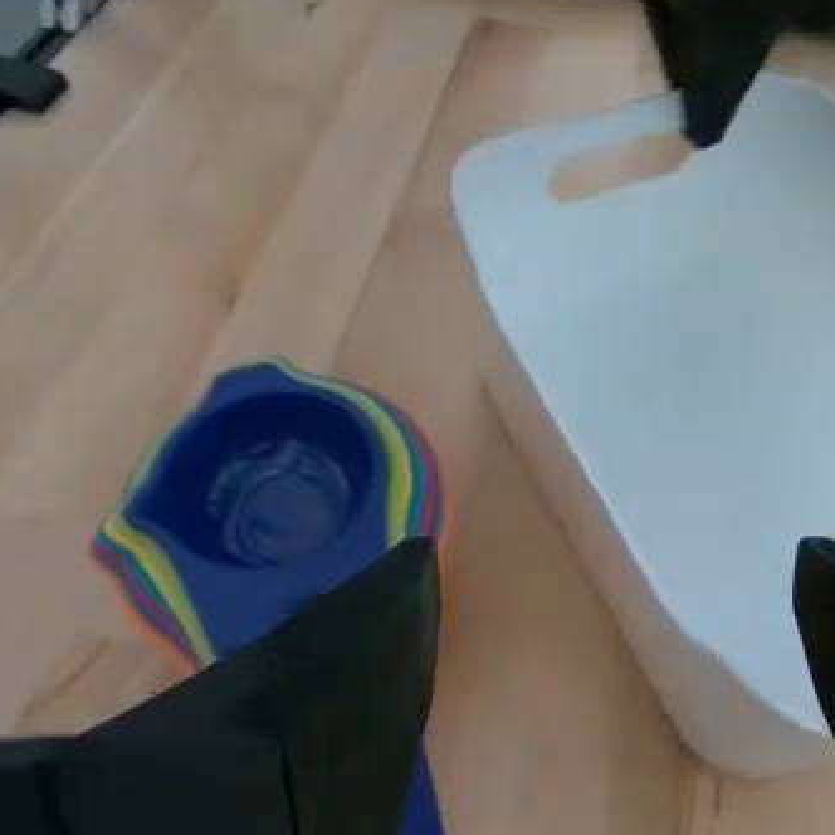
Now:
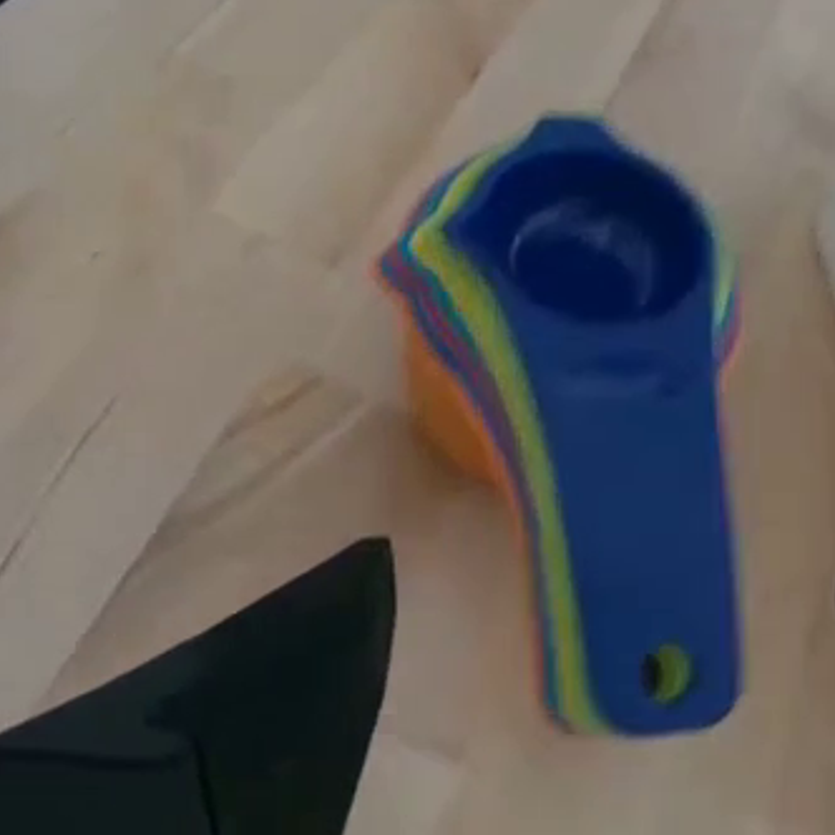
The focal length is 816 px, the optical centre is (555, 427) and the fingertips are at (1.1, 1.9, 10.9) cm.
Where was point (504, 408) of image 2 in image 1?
[198, 658]
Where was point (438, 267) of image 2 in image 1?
[131, 545]
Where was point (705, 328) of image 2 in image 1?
[377, 540]
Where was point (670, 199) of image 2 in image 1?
[343, 418]
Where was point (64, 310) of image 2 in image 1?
out of view
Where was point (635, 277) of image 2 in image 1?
[334, 498]
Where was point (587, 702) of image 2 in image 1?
out of view
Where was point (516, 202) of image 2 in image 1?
[199, 465]
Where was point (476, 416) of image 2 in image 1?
[188, 666]
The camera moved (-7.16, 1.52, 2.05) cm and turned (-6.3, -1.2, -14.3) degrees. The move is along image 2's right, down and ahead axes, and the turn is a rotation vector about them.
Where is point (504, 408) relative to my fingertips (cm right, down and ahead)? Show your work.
In image 1: (198, 658)
Lens distortion: small
Corrected for the turn = (198, 658) rotated by (6.3, 1.2, 14.3) degrees = (191, 473)
Parallax in x = 191 - 504 = -313 px
Pixels from centre = 191 - 555 = -364 px
Depth = (focal length * move right - pixels from centre * move ahead) / parallax = (816 * (-7.16) - (-364) * 2.05) / (-313) = (-5842.56 - (-746.2)) / (-313) = -5096.36 / (-313) = 16.3 cm
Right of the camera = (x - centre x) * depth / focal length = (504 - 555) * 16.3 / 816 = -1.0 cm
Down from the camera = (y - centre y) * depth / focal length = (408 - 427) * 16.3 / 816 = -0.4 cm
Offset = (right, down, depth) - fingertips = (-1.0, -0.4, 16.3) - (1.1, 1.9, 10.9) = (-2.1, -2.3, 5.4) cm
Is that point where the fingertips would close? no
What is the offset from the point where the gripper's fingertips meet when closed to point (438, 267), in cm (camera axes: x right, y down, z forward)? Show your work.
In image 1: (131, 545)
Lens distortion: small
Corrected for the turn = (131, 545) rotated by (6.3, 1.2, 14.3) degrees = (149, 350)
Parallax in x = 149 - 438 = -289 px
Pixels from centre = 149 - 555 = -406 px
Depth = (focal length * move right - pixels from centre * move ahead) / parallax = (816 * (-7.16) - (-406) * 2.05) / (-289) = (-5842.56 - (-832.3)) / (-289) = -5010.26 / (-289) = 17.3 cm
Right of the camera = (x - centre x) * depth / focal length = (438 - 555) * 17.3 / 816 = -2.5 cm
Down from the camera = (y - centre y) * depth / focal length = (267 - 427) * 17.3 / 816 = -3.4 cm
Offset = (right, down, depth) - fingertips = (-2.5, -3.4, 17.3) - (1.1, 1.9, 10.9) = (-3.6, -5.3, 6.4) cm
Is that point where the fingertips would close? no
